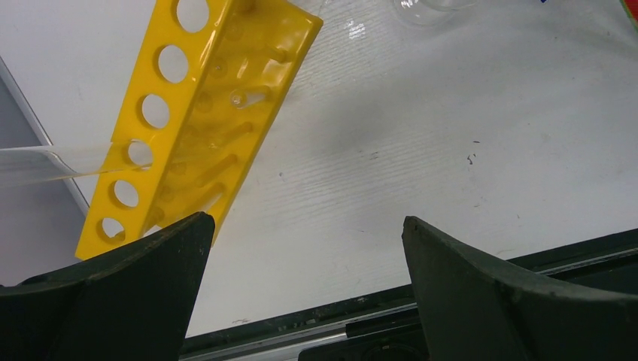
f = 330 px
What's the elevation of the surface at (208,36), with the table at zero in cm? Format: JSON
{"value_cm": 9.1}
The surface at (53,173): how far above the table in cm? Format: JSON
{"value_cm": 13.4}
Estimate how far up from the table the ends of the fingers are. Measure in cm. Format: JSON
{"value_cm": 15.1}
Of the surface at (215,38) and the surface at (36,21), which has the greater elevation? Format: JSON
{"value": "surface at (215,38)"}
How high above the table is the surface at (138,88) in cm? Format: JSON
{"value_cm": 9.1}
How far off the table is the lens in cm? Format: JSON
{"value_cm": 28.6}
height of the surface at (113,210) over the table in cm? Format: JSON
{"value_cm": 9.1}
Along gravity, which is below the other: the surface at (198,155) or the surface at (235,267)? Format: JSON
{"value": "surface at (235,267)"}
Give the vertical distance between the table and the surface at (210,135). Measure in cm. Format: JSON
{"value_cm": 2.0}
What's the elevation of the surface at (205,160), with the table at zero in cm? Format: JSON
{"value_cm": 2.8}
